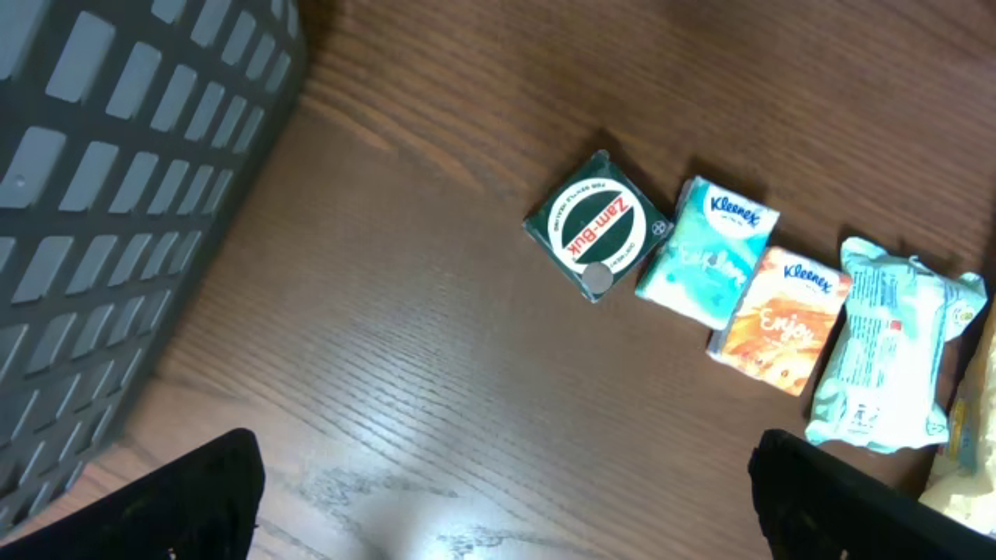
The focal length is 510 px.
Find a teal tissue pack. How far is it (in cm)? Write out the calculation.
Location: (701, 273)
Opposite edges: (680, 313), (734, 193)
Size in the image = sqrt((734 - 680)^2 + (313 - 193)^2) = 132 px
Actual size: about 7.3 cm
Depth = focal length * actual size / size in the image = 510 * 7.3 / 132 = 28.2 cm
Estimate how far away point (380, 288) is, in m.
0.314
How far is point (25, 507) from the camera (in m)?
0.259
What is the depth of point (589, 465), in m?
0.319
